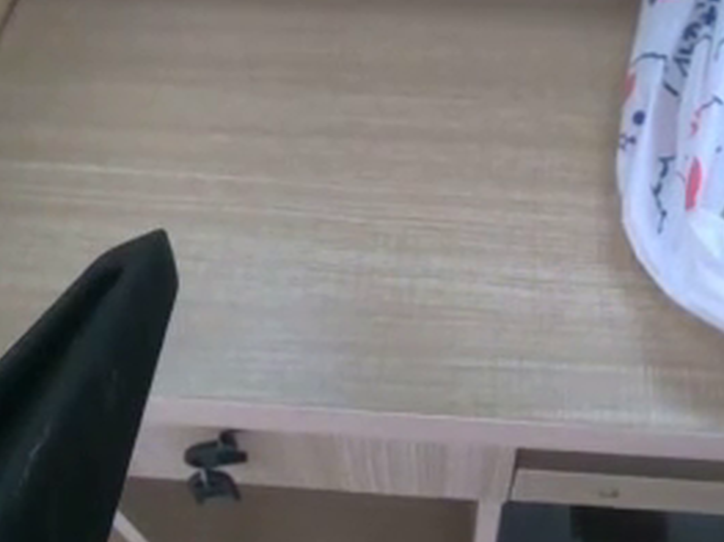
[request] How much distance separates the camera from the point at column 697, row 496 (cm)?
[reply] 47.8
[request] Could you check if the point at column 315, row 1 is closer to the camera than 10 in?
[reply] no
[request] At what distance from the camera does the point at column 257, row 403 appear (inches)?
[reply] 15.8
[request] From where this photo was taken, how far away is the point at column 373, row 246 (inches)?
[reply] 17.5
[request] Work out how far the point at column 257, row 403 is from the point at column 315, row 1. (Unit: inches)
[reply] 10.4
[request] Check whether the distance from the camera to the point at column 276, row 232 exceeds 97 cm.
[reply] no
